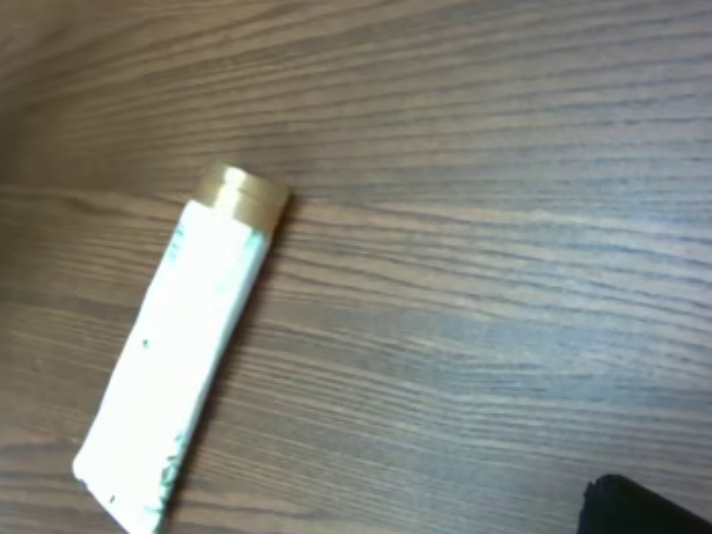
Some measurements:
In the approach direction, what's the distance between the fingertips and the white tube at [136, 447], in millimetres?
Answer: Roughly 225 millimetres.
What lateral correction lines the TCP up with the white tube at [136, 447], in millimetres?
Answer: 76 millimetres to the left.
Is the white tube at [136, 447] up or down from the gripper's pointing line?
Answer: Down.
